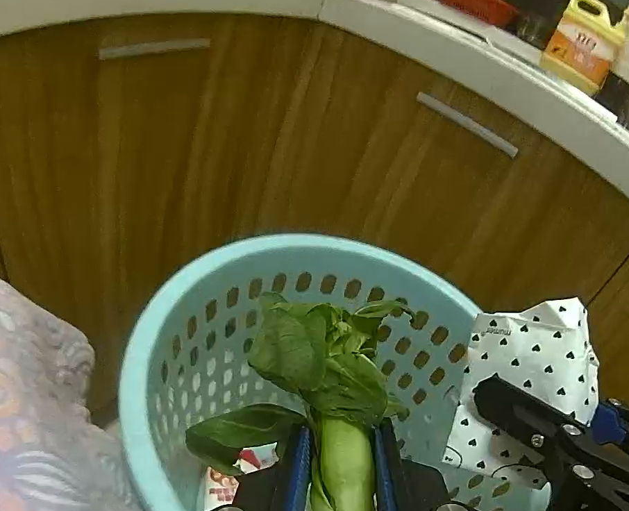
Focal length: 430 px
camera depth of pixel (125,441) (millimetres): 171
distance from pixel (125,441) to pixel (367,30) (millimetres): 539
greater camera distance (pixel (500,403), pixel (303,471)): pixel (500,403)
pixel (415,166) range from camera (millimetres): 552
pixel (367,30) z distance from camera (millimetres): 513
pixel (278,71) distance from viewpoint (millimetres): 587
